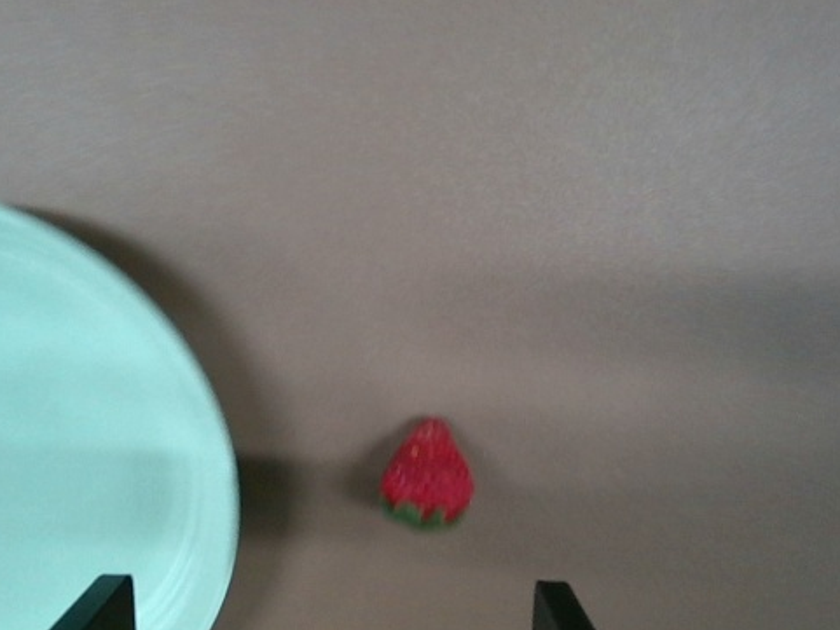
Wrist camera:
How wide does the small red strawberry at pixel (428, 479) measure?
30 millimetres
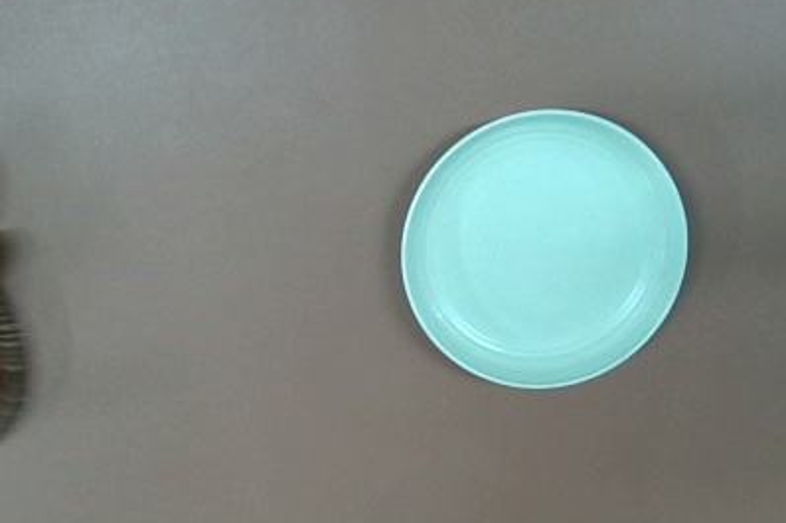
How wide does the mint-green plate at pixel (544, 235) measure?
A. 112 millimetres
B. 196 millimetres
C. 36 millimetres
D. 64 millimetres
B. 196 millimetres
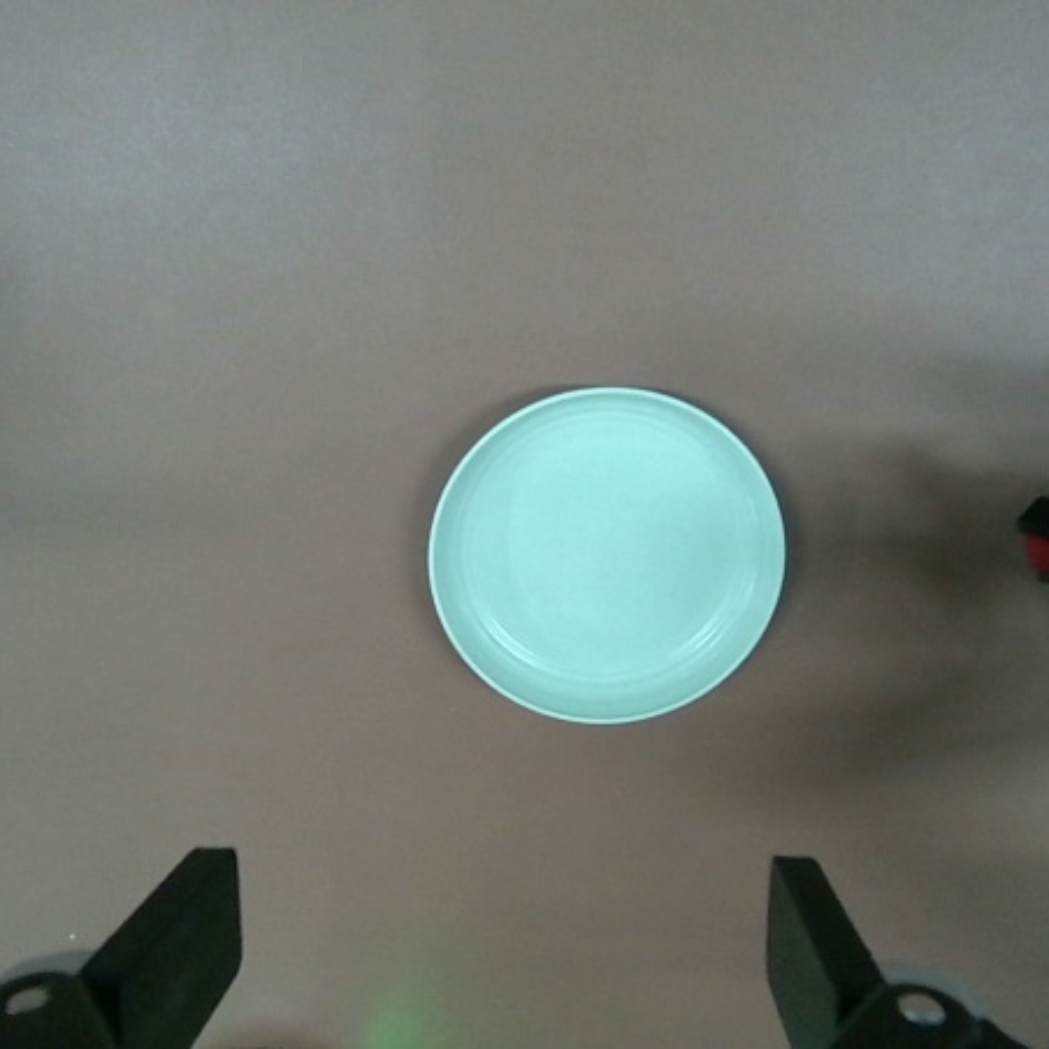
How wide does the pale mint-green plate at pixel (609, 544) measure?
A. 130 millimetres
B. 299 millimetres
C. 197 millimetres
C. 197 millimetres
